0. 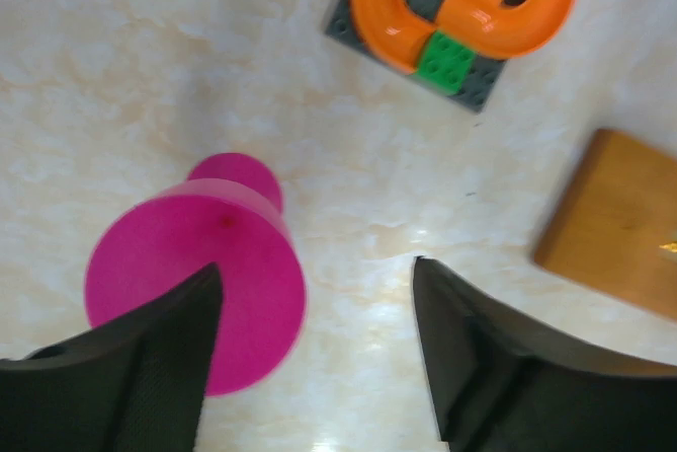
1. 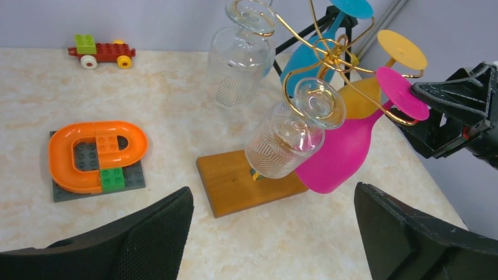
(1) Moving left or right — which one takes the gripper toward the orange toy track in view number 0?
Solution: right
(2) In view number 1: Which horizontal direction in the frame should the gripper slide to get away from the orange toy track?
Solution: right
